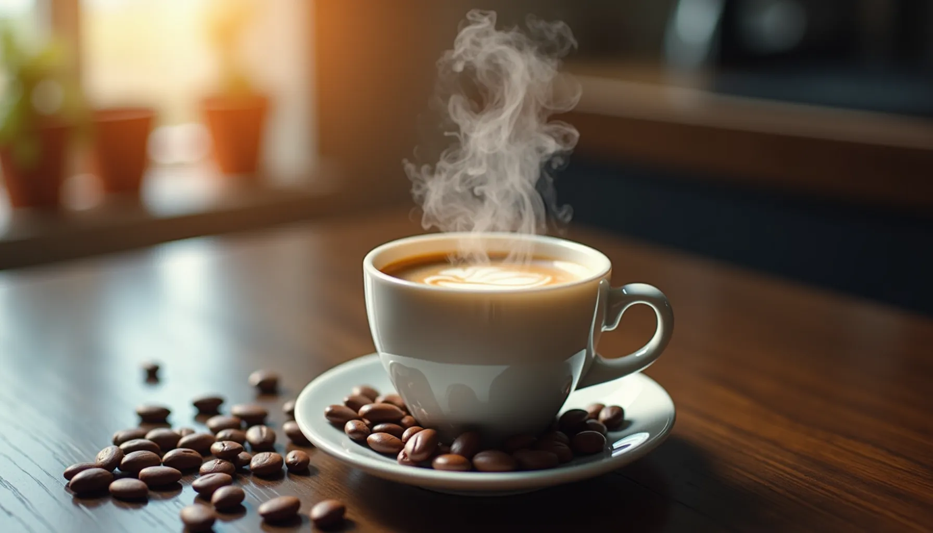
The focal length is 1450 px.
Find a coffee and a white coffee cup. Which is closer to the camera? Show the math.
Coffee: at (485, 271), depth: about 57.2 cm
White coffee cup: at (500, 337), depth: about 51.3 cm
Comparison: 51.3 < 57.2
Answer: white coffee cup
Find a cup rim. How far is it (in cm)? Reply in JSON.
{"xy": [458, 235], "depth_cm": 58.3}
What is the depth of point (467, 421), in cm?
53.3
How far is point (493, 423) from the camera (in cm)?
53.3
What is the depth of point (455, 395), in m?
0.526
